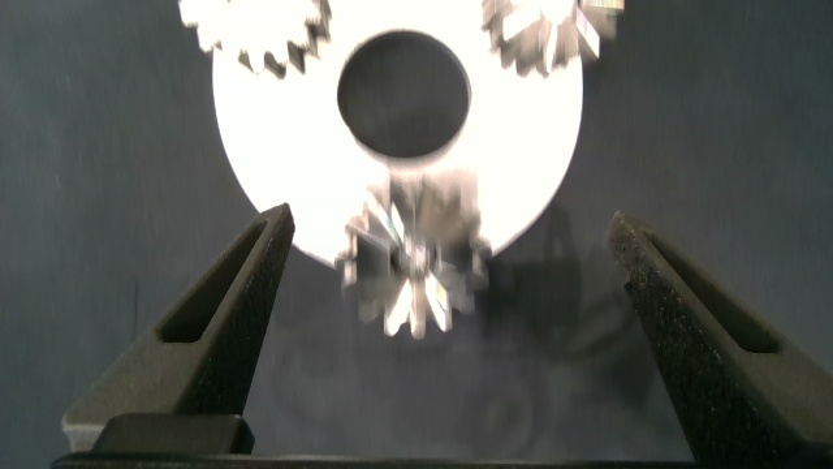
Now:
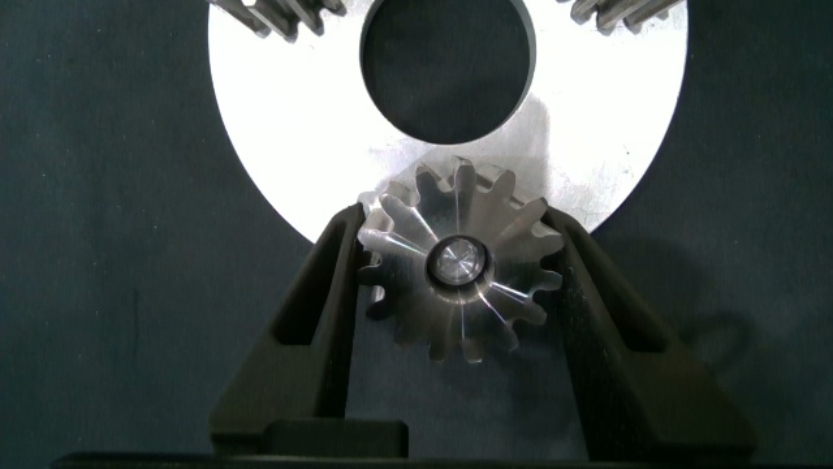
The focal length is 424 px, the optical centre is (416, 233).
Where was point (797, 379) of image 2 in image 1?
hidden
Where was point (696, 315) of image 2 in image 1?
[599, 299]
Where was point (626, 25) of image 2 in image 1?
[538, 71]
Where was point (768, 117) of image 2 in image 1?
[643, 147]
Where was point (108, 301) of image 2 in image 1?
[110, 292]
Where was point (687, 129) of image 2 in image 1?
[586, 154]
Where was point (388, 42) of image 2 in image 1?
[358, 81]
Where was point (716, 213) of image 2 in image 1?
[610, 218]
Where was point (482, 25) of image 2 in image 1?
[431, 71]
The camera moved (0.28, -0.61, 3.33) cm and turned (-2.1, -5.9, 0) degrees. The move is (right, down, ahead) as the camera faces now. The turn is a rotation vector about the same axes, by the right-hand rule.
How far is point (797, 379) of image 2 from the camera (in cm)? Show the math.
Match in image 1: hidden, so can't triangulate
Depth ~ 15.2 cm
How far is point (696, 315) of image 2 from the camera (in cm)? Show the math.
Match in image 1: (599, 299)
Lens distortion: small
Without the rotation = (599, 299) rotated by (2.1, 5.9, 0) degrees = (652, 286)
Shift in x = 652 - 696 = -44 px
Pixels from centre = 652 - 416 = 236 px
Depth = (focal length * move right - pixels from centre * move ahead) / shift = (424 * 0.28 - 236 * 3.33) / (-44) = (118.72 - 785.88) / (-44) = -667.16 / (-44) = 15.2 cm
